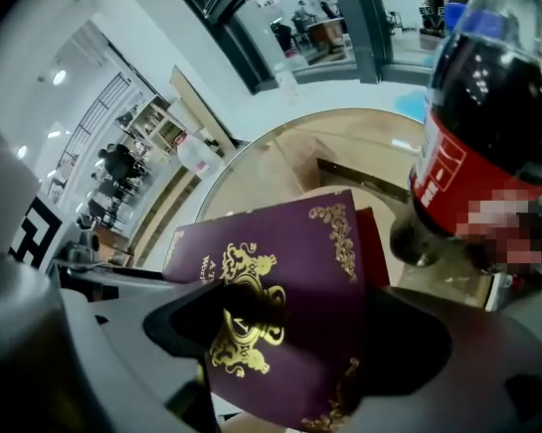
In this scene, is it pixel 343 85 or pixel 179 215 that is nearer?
pixel 343 85

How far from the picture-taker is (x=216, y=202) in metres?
0.44

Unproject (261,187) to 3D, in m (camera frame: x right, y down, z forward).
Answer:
(-0.036, -0.104, 0.528)

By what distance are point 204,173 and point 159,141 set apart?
2149 mm

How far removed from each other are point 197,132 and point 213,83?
127.0 cm

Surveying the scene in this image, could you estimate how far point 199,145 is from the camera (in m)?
1.18

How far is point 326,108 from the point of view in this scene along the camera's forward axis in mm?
460

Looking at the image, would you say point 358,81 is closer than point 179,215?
Yes

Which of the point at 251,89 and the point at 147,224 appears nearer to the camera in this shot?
the point at 251,89

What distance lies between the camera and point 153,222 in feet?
5.38

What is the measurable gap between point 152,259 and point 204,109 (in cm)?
170.0

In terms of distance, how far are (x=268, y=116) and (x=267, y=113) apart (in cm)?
4.1

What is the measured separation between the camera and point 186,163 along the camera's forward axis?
1216 millimetres

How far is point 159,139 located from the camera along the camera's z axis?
7.807 ft

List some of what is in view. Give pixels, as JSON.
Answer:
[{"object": "gold crest", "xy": [249, 335]}, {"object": "cola bottle", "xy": [486, 129]}, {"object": "book", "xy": [283, 288]}]

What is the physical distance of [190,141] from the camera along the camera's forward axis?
112.3 centimetres

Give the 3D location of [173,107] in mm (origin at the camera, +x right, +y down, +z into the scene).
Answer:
(-1308, -1396, 1538)

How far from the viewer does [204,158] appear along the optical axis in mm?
1233
